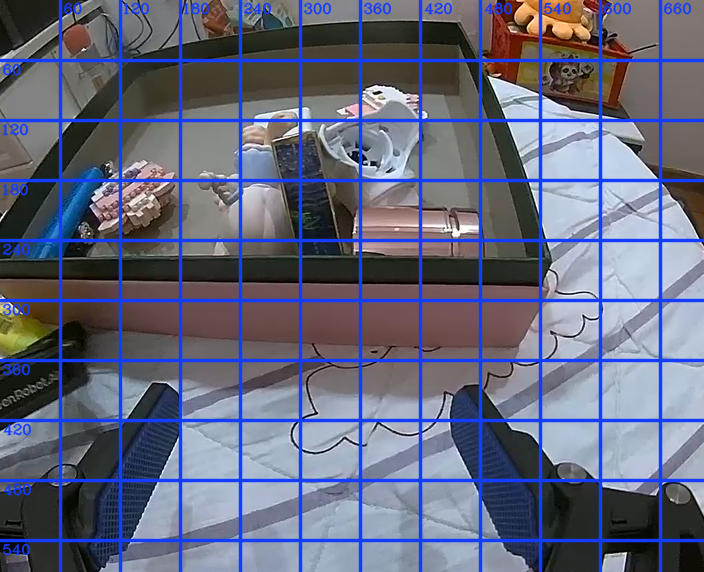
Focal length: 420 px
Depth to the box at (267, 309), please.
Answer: 168 mm
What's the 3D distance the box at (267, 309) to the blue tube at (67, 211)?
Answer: 163 mm
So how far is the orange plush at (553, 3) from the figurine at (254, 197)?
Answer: 936 mm
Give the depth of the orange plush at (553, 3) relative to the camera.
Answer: 701 mm
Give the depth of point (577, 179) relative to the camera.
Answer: 237 mm
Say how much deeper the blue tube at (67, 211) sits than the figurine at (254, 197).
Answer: 34 mm
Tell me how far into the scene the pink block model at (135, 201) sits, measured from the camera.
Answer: 215 mm
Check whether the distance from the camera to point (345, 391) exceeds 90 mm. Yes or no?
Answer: Yes
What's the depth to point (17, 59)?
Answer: 657 mm
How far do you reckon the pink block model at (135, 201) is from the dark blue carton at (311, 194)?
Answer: 116 mm
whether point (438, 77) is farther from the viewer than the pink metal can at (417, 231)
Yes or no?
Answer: Yes
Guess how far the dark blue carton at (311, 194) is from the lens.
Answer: 172 mm
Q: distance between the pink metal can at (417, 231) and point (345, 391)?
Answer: 73 mm
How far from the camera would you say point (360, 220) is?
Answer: 165 mm
